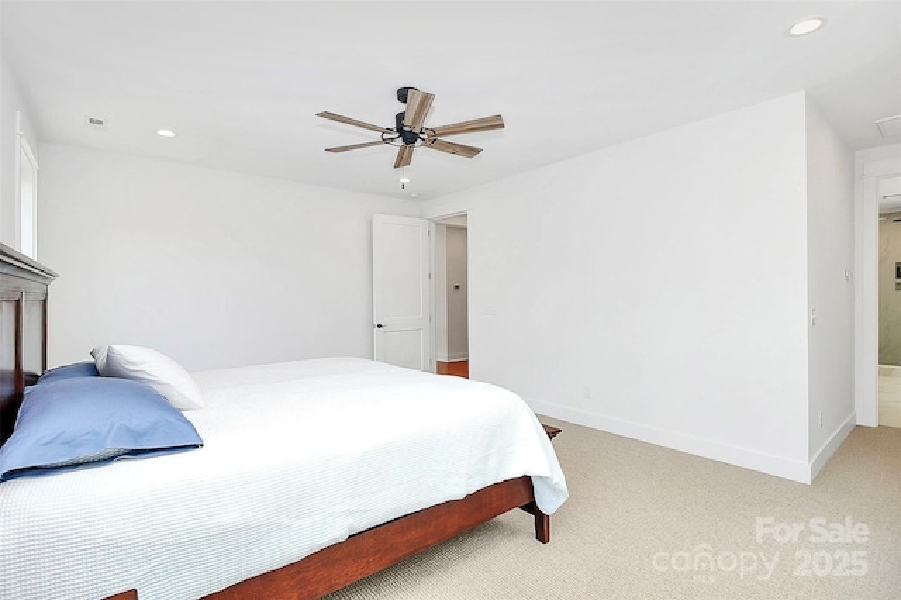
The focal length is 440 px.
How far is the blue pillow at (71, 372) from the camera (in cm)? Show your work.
Edges: (36, 381), (99, 373)
Real size: about 28.4 cm
Apparent size = sqrt((99 - 36)^2 + (381 - 373)^2) = 64 px
Depth = focal length * real size / apparent size = 440 * 28.4 / 64 = 195.2 cm
